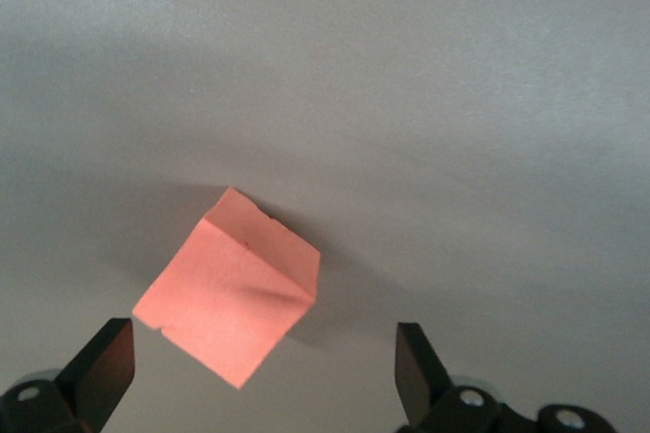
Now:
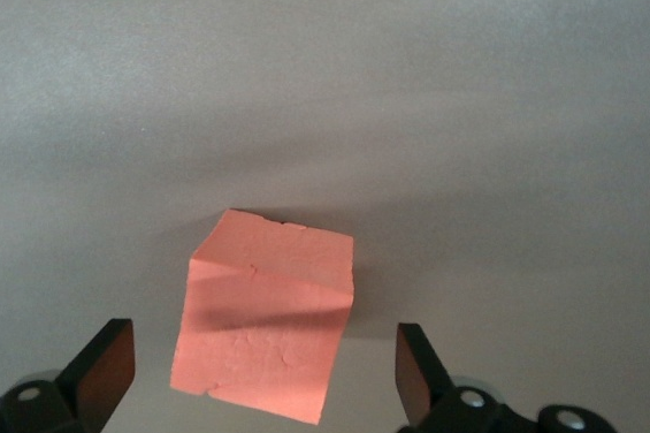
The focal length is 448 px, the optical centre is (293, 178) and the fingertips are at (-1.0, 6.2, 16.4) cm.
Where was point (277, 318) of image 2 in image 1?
[247, 292]
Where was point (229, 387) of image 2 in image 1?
[181, 332]
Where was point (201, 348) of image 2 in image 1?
[174, 292]
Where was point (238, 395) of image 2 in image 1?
[186, 341]
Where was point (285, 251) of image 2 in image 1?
[271, 242]
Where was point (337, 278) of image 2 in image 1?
[305, 280]
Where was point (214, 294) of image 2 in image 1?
[207, 253]
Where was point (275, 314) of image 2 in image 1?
[247, 288]
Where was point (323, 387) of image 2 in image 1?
[257, 360]
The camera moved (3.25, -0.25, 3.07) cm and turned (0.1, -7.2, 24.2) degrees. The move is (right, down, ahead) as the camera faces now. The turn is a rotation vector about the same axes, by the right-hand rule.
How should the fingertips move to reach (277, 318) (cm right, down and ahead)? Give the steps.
Match in image 1: (247, 292)
Lens distortion: small
With the camera's turn undone = (247, 292) rotated by (-0.1, 7.2, -24.2) degrees = (353, 290)
Shift in x = 353 - 277 = 76 px
Pixels from centre = 353 - 293 = 60 px
Depth = (focal length · move right - pixels from centre · move ahead) / shift = (448 · 3.25 - 60 · 3.07) / 76 = (1456 - 184.2) / 76 = 1271.8 / 76 = 16.7 cm
Right of the camera = (x - centre x) · depth / focal length = (277 - 293) · 16.7 / 448 = -0.6 cm
Down from the camera = (y - centre y) · depth / focal length = (318 - 178) · 16.7 / 448 = 5.2 cm
From the fingertips = (right, down, depth) - fingertips = (-0.6, 5.2, 16.7) - (-1.0, 6.2, 16.4) = (0.4, -1.0, 0.3) cm
Would the fingertips close on that exact spot? yes
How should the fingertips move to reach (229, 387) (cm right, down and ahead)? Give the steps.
Match in image 1: (181, 332)
Lens distortion: small
With the camera's turn undone = (181, 332) rotated by (-0.1, 7.2, -24.2) degrees = (309, 351)
Shift in x = 309 - 229 = 80 px
Pixels from centre = 309 - 293 = 16 px
Depth = (focal length · move right - pixels from centre · move ahead) / shift = (448 · 3.25 - 16 · 3.07) / 80 = (1456 - 49.12) / 80 = 1406.88 / 80 = 17.6 cm
Right of the camera = (x - centre x) · depth / focal length = (229 - 293) · 17.6 / 448 = -2.5 cm
Down from the camera = (y - centre y) · depth / focal length = (387 - 178) · 17.6 / 448 = 8.2 cm
From the fingertips = (right, down, depth) - fingertips = (-2.5, 8.2, 17.6) - (-1.0, 6.2, 16.4) = (-1.5, 2.0, 1.2) cm
Would the fingertips close on that exact spot? no
